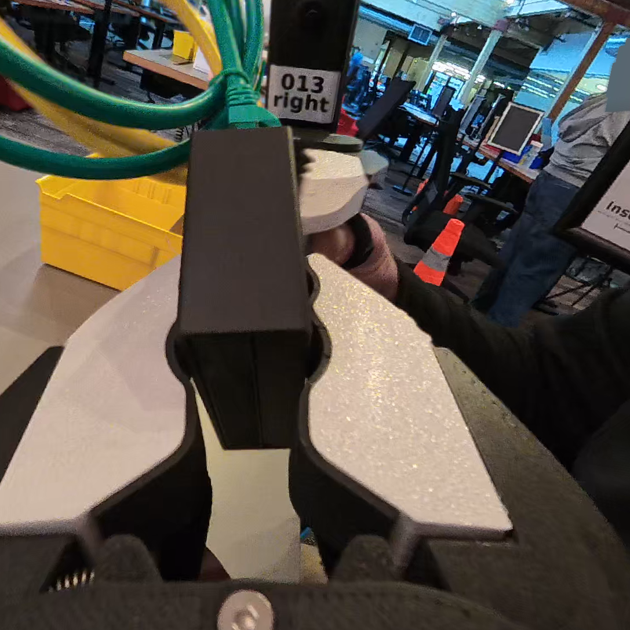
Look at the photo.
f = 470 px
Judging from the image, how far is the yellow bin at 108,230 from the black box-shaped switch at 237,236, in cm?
~45.3 cm

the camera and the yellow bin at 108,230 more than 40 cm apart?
yep

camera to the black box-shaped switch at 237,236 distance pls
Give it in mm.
~92 mm

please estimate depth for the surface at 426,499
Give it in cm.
~6.9 cm

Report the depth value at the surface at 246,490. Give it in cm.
~38.6 cm

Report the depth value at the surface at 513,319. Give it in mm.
~2740 mm

